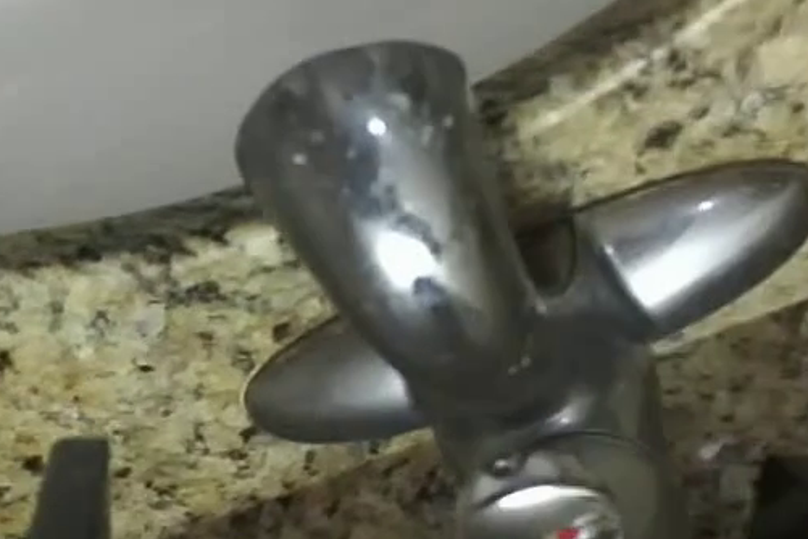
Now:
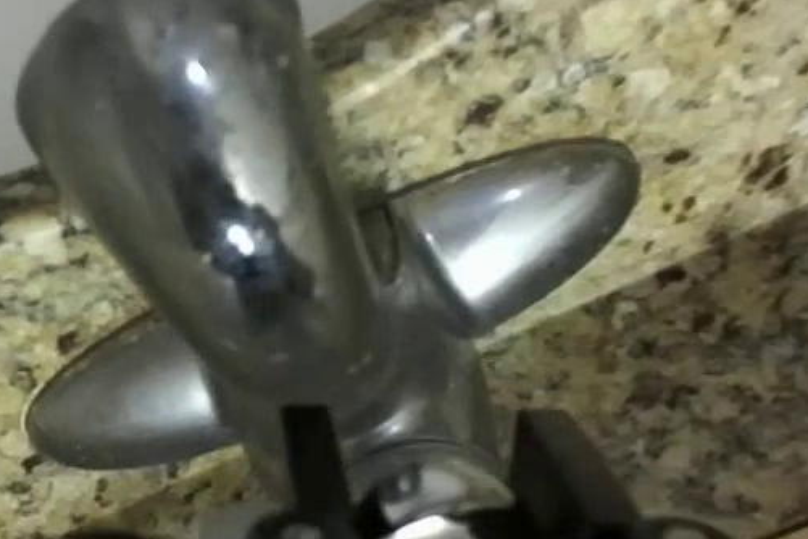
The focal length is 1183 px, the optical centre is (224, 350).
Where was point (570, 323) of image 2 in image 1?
[757, 329]
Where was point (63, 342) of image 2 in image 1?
[277, 331]
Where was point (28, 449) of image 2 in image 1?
[245, 421]
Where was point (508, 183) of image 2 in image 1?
[689, 200]
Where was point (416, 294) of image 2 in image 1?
[591, 302]
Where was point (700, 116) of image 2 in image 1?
out of view
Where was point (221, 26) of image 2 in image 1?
[396, 95]
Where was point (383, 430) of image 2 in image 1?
[552, 421]
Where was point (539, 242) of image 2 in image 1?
[717, 256]
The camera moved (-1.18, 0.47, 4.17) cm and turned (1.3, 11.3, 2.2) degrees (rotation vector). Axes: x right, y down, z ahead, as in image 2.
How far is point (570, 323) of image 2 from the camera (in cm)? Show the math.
Same point in image 1: (757, 329)
Lens distortion: small
Without the rotation = (757, 329) rotated by (-1.3, -11.3, -2.2) degrees = (495, 342)
Shift in x = 495 - 570 = -75 px
Pixels from centre = 495 - 224 = 271 px
Depth = (focal length × move right - pixels from centre × move ahead) / shift = (1183 × (-1.18) - 271 × 4.17) / (-75) = (-1395.94 - 1130.07) / (-75) = -2526.01 / (-75) = 33.7 cm
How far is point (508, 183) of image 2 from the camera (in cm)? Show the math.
Same point in image 1: (689, 200)
Lens distortion: small
Without the rotation = (689, 200) rotated by (-1.3, -11.3, -2.2) degrees = (430, 222)
Shift in x = 430 - 508 = -78 px
Pixels from centre = 430 - 224 = 206 px
Depth = (focal length × move right - pixels from centre × move ahead) / shift = (1183 × (-1.18) - 206 × 4.17) / (-78) = (-1395.94 - 859.02) / (-78) = -2254.96 / (-78) = 28.9 cm
